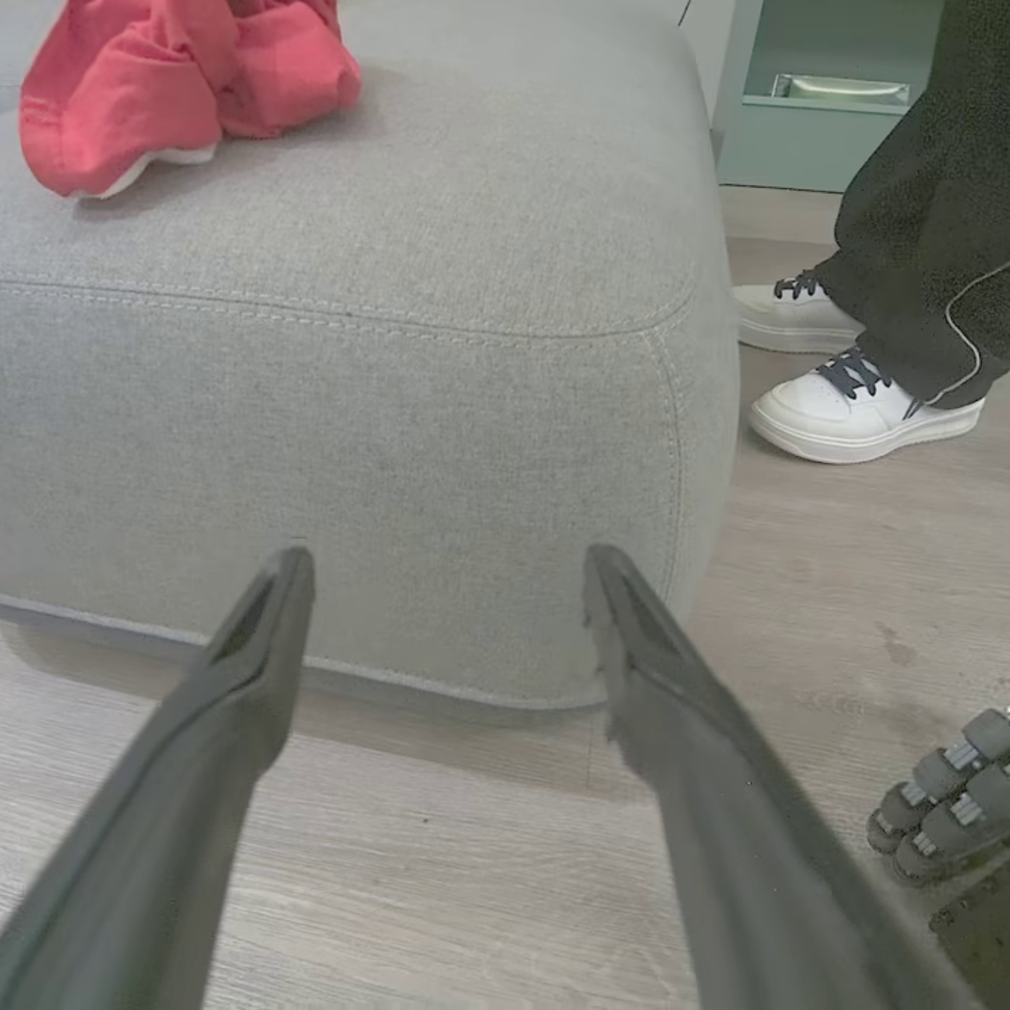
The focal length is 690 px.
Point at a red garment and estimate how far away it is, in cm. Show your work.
Position in the image: (164, 86)
Edge pixels: (20, 99), (357, 99)
Apparent size = 357 - 20 = 337 px
True size: about 16.1 cm
Depth = focal length * true size / apparent size = 690 * 16.1 / 337 = 33.0 cm
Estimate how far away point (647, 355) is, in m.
0.297
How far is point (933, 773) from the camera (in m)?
0.344
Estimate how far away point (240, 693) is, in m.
0.089
